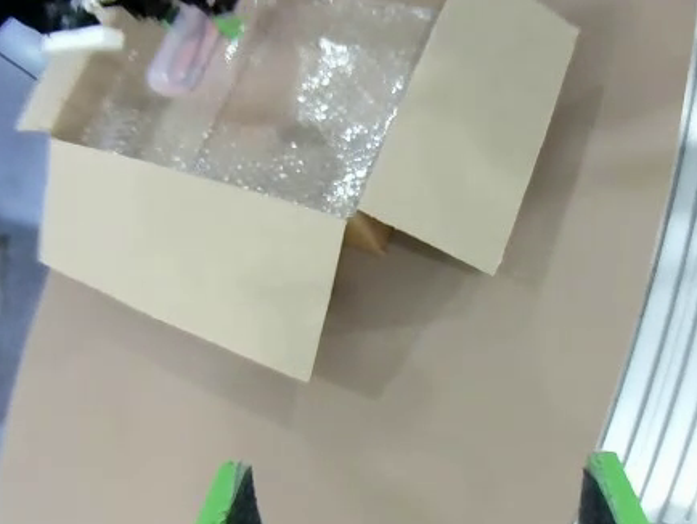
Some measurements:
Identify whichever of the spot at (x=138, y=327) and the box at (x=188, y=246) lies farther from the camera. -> the spot at (x=138, y=327)
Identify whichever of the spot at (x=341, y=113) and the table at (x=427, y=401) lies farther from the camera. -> the spot at (x=341, y=113)
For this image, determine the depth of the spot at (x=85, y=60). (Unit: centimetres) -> 56.2 cm
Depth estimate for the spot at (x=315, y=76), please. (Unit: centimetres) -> 56.3 cm
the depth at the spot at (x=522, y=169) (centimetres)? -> 44.3 cm
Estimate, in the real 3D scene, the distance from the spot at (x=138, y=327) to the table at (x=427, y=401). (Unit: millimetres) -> 298 mm
